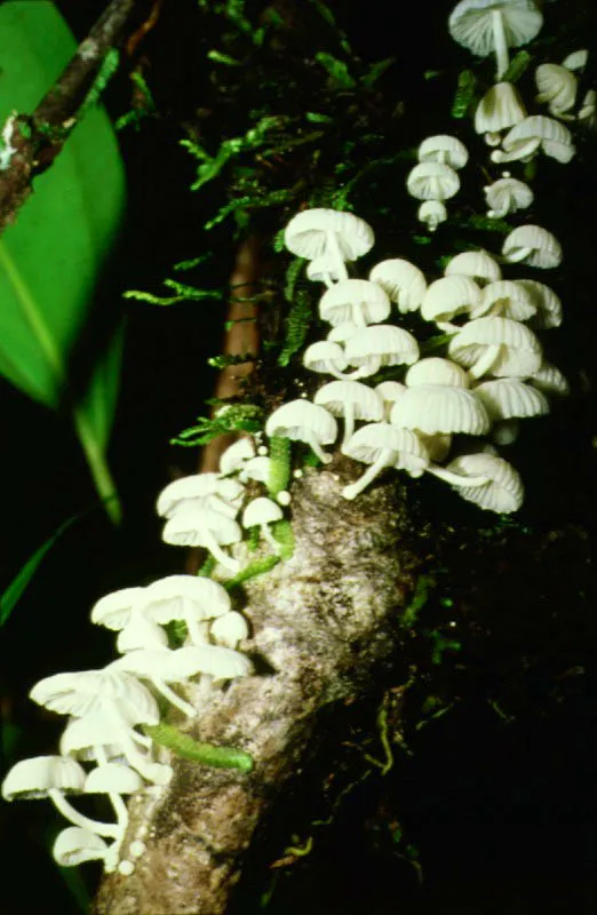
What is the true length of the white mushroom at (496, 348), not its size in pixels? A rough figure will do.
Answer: 11mm
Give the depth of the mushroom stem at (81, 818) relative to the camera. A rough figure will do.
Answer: 108mm
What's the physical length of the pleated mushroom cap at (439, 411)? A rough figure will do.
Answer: 11mm
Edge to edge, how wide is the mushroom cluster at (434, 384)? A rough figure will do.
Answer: 39mm
